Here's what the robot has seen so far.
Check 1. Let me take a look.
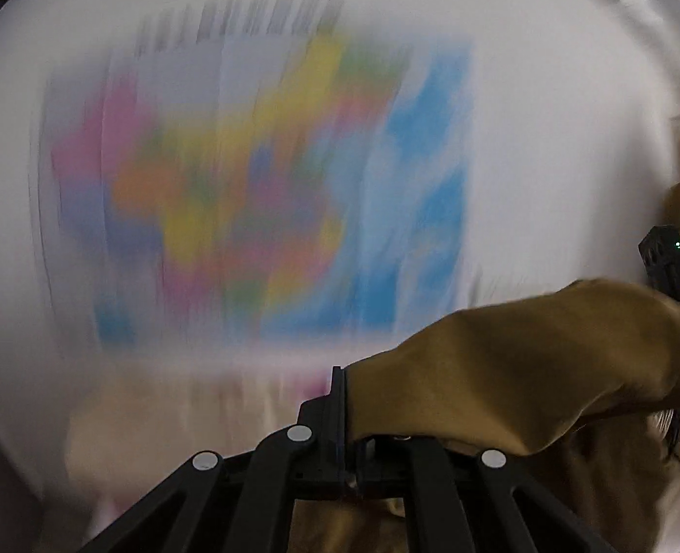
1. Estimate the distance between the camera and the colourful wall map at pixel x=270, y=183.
48.7 centimetres
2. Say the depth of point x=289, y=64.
42.8 centimetres
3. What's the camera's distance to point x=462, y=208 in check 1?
55.4 centimetres
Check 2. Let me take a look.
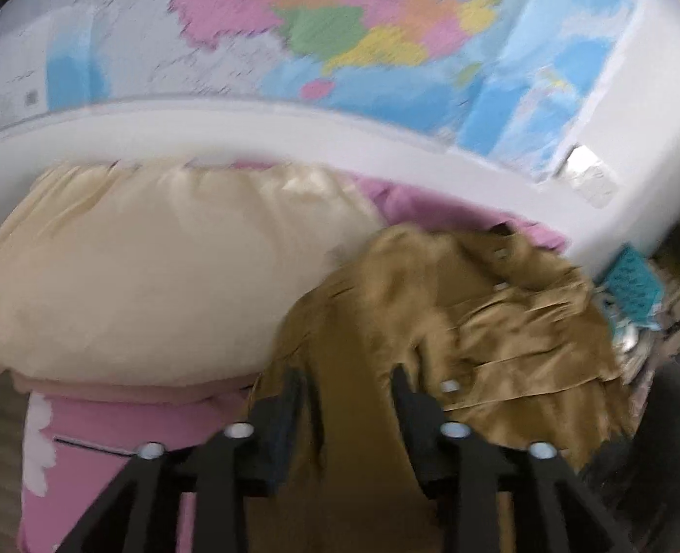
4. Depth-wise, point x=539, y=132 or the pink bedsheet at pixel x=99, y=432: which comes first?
the pink bedsheet at pixel x=99, y=432
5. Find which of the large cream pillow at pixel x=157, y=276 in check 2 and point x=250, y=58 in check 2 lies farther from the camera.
point x=250, y=58 in check 2
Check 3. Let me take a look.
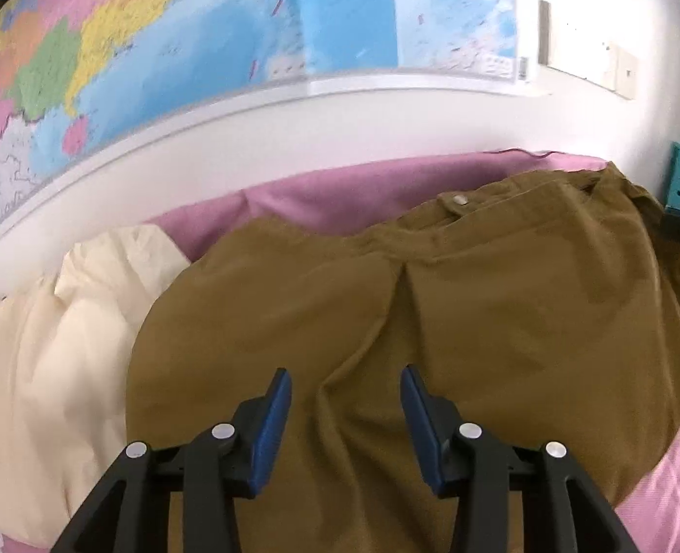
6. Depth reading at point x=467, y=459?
6.3 centimetres
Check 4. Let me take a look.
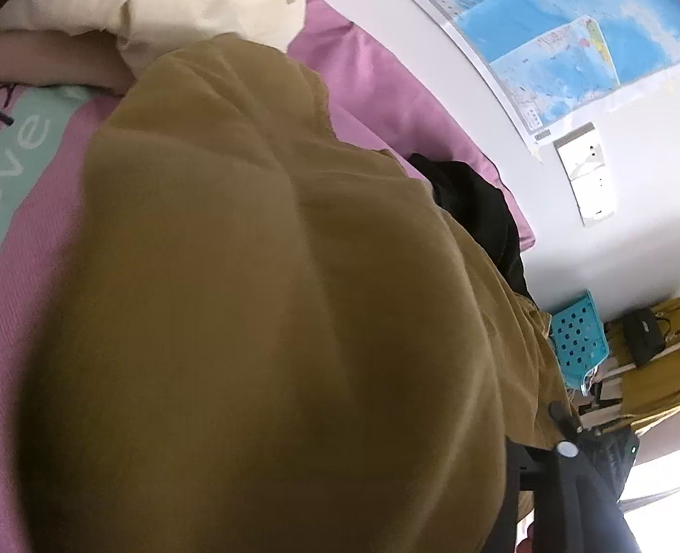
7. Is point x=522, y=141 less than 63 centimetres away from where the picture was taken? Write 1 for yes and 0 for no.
1
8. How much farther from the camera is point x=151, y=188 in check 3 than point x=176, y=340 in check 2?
3.7 centimetres
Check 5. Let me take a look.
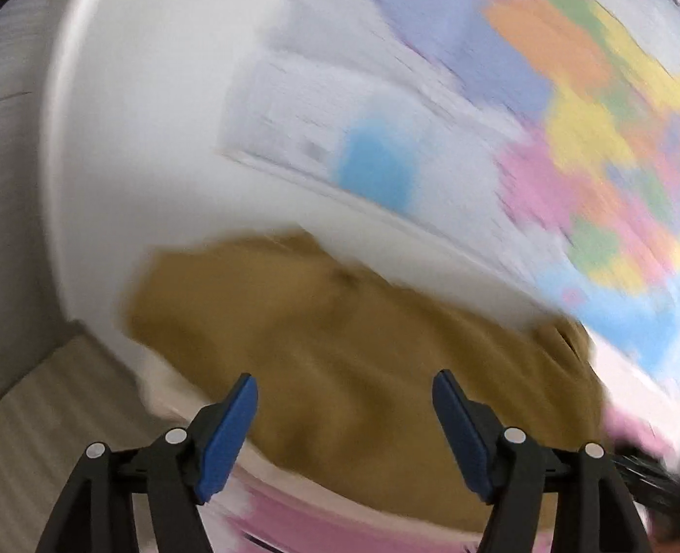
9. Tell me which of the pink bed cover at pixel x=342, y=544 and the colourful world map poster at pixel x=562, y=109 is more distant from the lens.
the colourful world map poster
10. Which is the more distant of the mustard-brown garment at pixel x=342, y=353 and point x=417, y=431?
the mustard-brown garment at pixel x=342, y=353
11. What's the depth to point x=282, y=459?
15.6 centimetres
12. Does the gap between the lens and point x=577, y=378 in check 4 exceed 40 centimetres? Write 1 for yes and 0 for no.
1
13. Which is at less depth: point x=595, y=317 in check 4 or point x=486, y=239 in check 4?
point x=486, y=239 in check 4
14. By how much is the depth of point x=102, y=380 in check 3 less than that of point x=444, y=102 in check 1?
36.1 centimetres
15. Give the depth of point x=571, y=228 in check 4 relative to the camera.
52.7 centimetres
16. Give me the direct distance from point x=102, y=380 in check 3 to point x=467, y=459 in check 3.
17.9 centimetres
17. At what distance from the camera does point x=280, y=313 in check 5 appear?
20.3 centimetres
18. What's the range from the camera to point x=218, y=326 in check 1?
54.1 centimetres
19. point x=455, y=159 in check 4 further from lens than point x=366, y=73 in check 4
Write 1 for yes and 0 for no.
1
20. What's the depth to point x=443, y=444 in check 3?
6.8 centimetres
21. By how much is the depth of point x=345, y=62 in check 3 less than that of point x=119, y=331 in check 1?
29.5 centimetres
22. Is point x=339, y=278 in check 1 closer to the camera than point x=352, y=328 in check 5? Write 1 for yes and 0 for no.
0
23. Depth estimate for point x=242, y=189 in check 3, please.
26.6 centimetres
